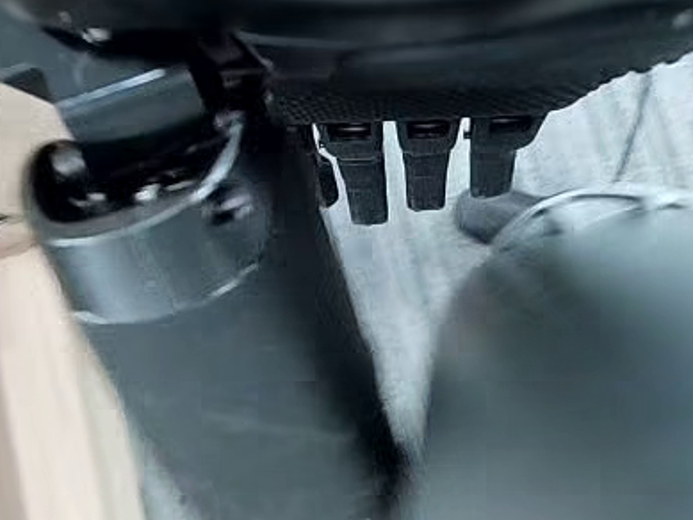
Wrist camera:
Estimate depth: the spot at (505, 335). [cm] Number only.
10.4

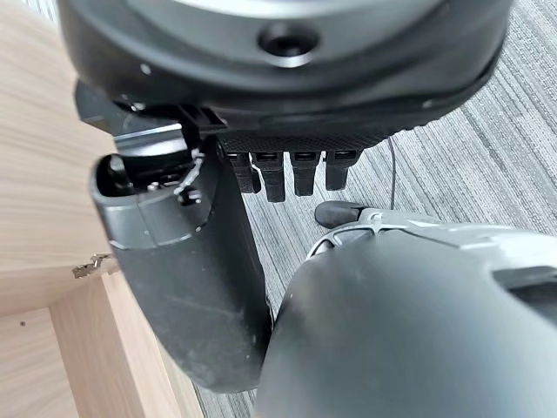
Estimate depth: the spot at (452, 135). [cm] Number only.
55.3

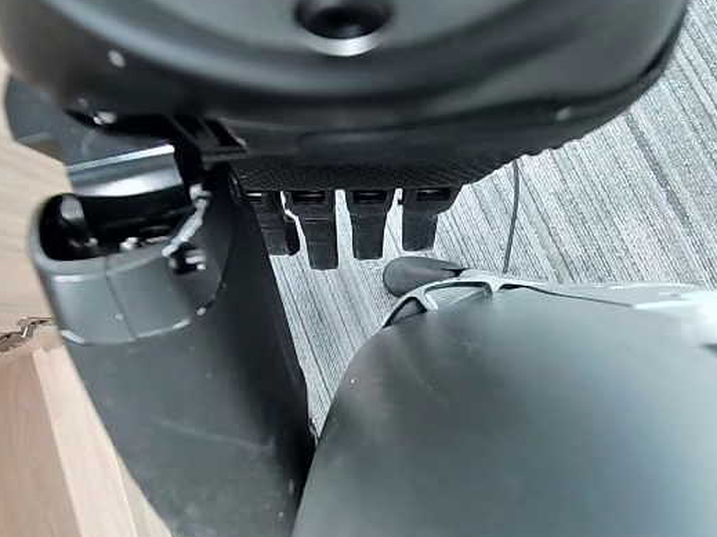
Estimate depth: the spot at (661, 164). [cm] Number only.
57.6

